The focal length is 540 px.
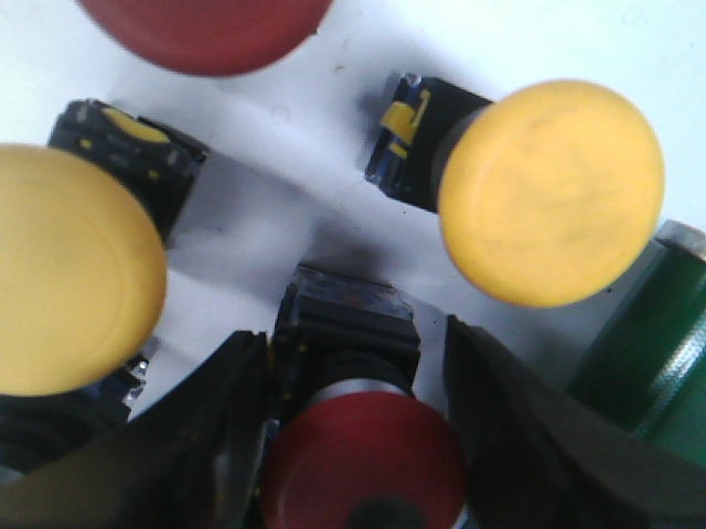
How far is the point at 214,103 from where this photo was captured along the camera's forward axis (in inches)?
5.78

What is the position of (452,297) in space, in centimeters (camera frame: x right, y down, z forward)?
(3.2, 1.9, 17.6)

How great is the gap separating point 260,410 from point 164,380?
6.5cm

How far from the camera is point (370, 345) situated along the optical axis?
0.125 m

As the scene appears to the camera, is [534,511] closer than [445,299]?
Yes

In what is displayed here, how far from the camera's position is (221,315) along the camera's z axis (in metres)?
0.165

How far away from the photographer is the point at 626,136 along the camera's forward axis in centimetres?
8.6

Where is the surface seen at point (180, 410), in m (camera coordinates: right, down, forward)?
(-0.027, 0.026, 0.084)

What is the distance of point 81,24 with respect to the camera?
0.136m

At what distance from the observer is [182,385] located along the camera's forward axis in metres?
0.094

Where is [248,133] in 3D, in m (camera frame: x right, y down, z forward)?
(-0.029, -0.030, 0.151)

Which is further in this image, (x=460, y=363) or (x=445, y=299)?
(x=445, y=299)

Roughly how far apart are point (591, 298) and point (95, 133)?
0.158m

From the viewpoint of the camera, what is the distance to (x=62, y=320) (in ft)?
0.258

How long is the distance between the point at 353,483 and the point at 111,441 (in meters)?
0.041

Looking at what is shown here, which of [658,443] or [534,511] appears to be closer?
[534,511]

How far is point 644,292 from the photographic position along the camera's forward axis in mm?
118

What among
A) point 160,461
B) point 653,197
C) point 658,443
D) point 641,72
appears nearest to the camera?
point 160,461

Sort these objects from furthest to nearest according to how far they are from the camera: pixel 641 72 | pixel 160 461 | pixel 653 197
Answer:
pixel 641 72, pixel 653 197, pixel 160 461

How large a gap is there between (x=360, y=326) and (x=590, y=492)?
67 mm

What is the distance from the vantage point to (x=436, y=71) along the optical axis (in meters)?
0.154

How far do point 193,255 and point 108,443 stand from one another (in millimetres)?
89

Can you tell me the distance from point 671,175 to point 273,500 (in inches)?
6.17
